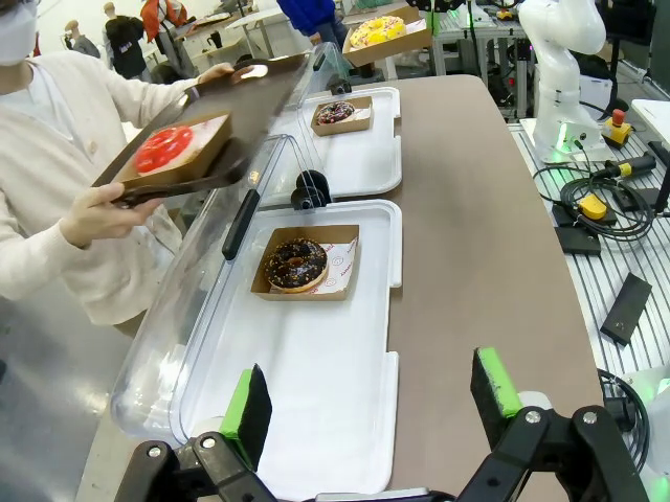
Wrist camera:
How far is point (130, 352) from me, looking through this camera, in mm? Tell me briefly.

Seen from the camera, point (130, 352) lies at a depth of 323 mm.

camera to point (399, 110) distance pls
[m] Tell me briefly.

The camera is separated from point (399, 110) by 0.823 m.

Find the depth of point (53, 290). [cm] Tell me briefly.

The estimated depth of point (53, 290) from the camera is 219.1 cm.

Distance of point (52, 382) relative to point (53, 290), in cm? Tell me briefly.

A straight line from point (53, 290) to point (52, 382) would be 84.3 cm long.

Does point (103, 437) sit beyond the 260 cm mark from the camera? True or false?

false

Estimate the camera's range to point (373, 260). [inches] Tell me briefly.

Point (373, 260) has a depth from the camera of 21.6 in.

